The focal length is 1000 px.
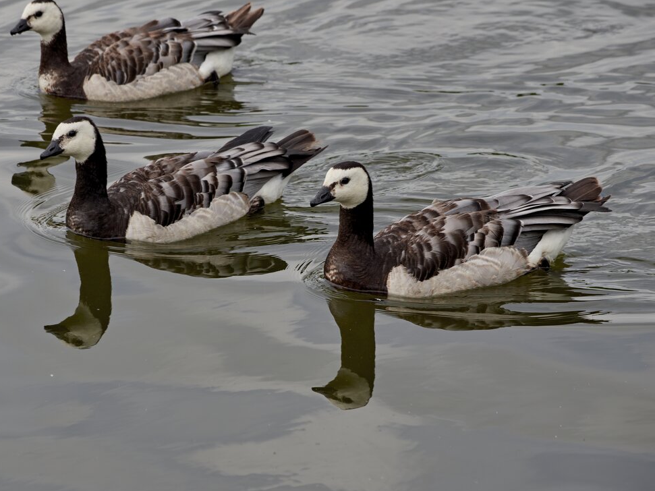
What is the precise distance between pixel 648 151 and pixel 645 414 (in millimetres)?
6465

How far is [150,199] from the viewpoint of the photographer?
11664 mm

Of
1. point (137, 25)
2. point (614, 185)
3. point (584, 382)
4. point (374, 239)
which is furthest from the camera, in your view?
point (137, 25)

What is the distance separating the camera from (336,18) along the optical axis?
1951 cm

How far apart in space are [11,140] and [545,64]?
8810 millimetres

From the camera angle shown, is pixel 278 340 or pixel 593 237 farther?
pixel 593 237

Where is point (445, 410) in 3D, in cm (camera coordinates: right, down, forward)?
(97, 135, 823)

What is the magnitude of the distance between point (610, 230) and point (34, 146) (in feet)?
27.1

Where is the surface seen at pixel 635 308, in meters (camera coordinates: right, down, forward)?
(3.02, 0.62, 9.93)

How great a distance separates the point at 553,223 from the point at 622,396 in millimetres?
2578

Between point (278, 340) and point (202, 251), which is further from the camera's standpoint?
point (202, 251)

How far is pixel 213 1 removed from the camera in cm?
2105

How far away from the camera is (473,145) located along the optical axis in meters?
14.1

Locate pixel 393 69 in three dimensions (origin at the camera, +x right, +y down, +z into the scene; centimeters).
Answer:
(113, -302, 1718)

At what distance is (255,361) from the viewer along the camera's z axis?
29.4 feet

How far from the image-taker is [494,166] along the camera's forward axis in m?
13.5

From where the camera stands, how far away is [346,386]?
28.6ft

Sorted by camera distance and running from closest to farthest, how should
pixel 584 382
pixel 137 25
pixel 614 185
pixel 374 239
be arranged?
pixel 584 382, pixel 374 239, pixel 614 185, pixel 137 25

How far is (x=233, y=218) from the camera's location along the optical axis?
12.3 meters

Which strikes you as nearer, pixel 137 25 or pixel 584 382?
pixel 584 382

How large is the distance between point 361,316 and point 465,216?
5.11 feet

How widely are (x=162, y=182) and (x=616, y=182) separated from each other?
5.73m

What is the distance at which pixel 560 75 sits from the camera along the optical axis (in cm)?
1657
